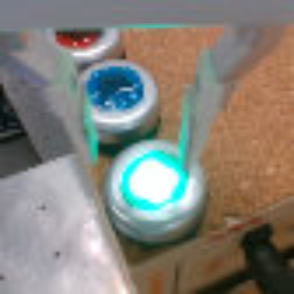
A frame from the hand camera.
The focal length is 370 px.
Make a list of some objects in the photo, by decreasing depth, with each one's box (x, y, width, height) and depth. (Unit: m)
- silver metal plate: [0, 154, 130, 140]; 0.703 m
- illuminated silver push button: [105, 140, 101, 105]; 0.228 m

